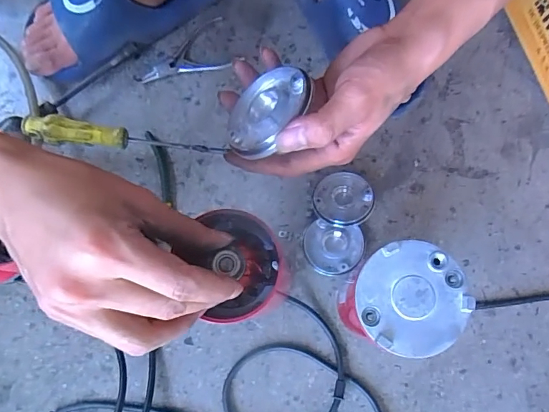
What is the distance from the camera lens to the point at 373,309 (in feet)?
0.881

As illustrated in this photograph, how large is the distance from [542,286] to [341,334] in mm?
258

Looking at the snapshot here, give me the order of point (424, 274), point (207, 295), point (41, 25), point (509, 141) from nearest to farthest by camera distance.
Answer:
1. point (207, 295)
2. point (424, 274)
3. point (509, 141)
4. point (41, 25)

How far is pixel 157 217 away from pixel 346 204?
11.68 inches

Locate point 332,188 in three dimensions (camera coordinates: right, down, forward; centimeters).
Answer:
(7.4, -2.0, 52.1)

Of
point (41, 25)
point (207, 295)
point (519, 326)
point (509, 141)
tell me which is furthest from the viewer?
point (41, 25)

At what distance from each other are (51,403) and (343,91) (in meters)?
0.485

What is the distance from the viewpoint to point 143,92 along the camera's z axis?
1.940ft

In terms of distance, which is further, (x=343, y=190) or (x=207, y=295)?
(x=343, y=190)

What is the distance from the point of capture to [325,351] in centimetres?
48.8

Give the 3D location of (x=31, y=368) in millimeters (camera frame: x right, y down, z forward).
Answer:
(-283, 194, 516)

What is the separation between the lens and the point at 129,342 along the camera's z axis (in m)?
0.233

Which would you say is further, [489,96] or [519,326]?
[489,96]

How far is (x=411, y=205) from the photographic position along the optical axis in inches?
20.69

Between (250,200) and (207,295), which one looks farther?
(250,200)

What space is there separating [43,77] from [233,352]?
43.5 centimetres

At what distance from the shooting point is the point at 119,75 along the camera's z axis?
0.604 metres

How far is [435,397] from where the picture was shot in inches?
18.40

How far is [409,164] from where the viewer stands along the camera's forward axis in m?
0.541

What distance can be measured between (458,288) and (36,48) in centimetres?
58.7

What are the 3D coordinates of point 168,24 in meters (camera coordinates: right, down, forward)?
(-0.141, -0.245, 0.611)

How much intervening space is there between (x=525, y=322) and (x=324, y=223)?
27.1 centimetres

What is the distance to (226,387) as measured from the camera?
0.486 meters
